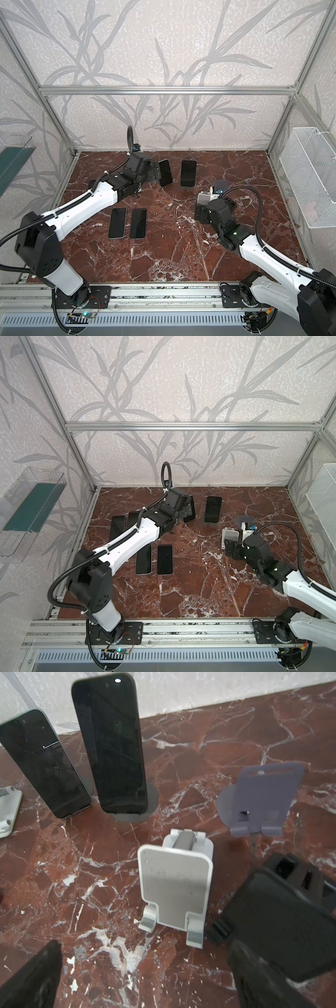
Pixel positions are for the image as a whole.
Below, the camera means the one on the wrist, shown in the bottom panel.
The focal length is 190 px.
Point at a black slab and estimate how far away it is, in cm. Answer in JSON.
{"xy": [288, 928], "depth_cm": 13.3}
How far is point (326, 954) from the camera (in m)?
0.119
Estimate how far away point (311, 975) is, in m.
0.132
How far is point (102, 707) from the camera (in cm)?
20.0
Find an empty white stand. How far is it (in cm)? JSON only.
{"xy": [174, 884], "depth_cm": 17.7}
